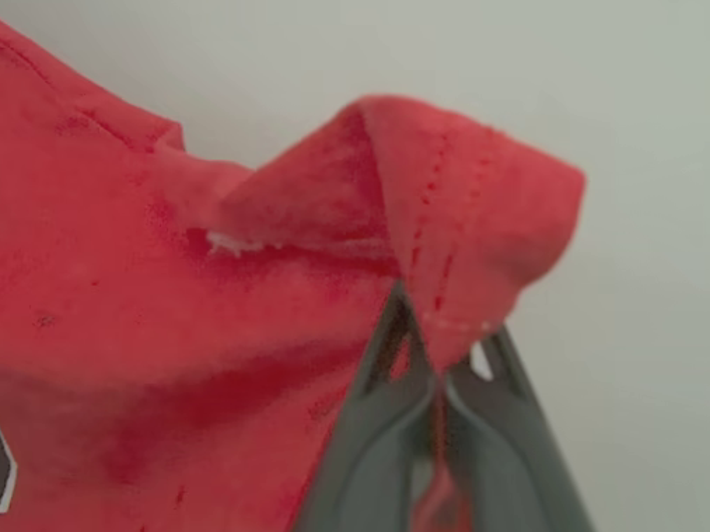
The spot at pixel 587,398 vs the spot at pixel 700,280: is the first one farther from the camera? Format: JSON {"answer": true}
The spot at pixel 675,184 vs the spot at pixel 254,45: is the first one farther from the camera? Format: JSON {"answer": false}
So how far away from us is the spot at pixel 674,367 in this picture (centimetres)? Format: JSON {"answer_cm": 23.8}
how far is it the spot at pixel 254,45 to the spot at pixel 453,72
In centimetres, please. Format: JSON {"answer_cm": 7.8}
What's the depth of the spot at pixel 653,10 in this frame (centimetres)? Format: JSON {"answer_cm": 23.6}
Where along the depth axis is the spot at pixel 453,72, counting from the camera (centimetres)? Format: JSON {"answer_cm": 23.2}
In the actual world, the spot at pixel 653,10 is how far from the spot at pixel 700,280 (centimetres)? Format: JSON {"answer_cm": 10.0}
